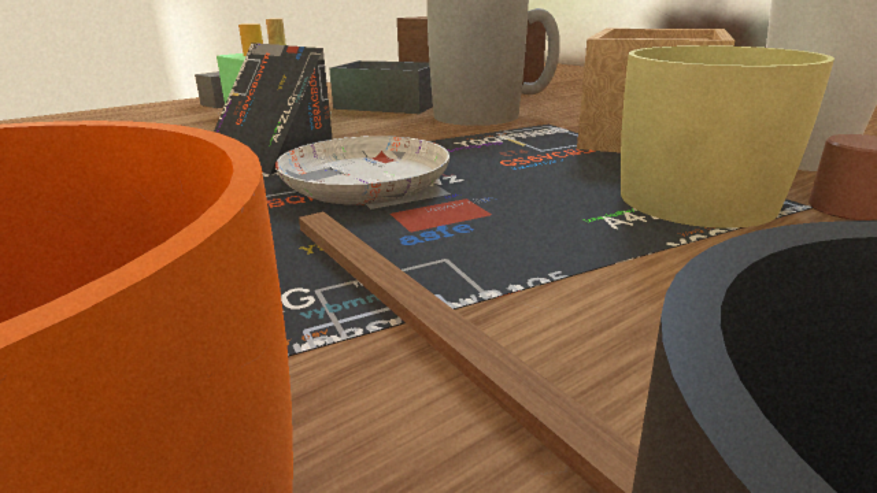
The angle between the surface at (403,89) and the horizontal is 90 degrees.
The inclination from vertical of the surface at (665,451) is 0 degrees.
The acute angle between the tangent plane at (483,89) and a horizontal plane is 87 degrees.
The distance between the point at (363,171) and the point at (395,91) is 19.5 cm.
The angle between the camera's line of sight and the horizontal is 25 degrees.
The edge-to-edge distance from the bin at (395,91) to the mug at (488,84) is 1.2 cm.
